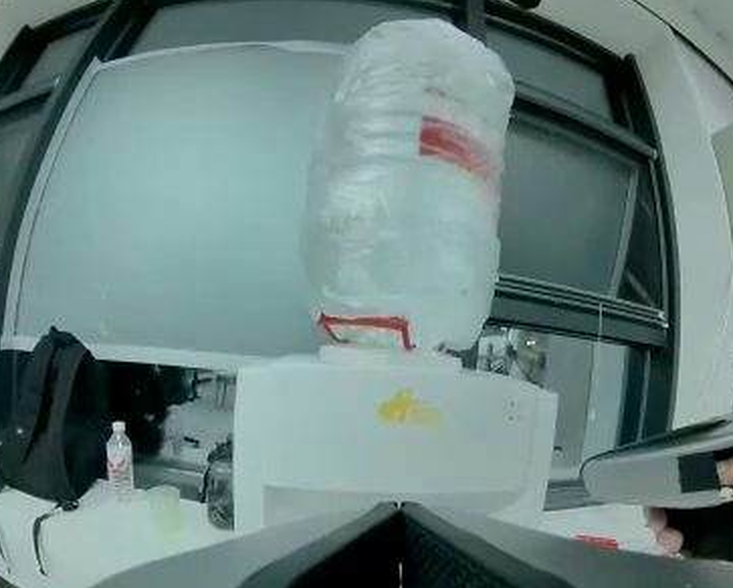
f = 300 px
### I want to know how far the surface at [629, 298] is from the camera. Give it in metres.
1.079m

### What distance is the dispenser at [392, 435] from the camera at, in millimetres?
227mm

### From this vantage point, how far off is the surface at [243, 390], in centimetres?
23.1cm

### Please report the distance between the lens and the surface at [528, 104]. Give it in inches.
39.6in

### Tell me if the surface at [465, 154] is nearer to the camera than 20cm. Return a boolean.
false

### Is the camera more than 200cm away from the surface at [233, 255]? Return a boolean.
false

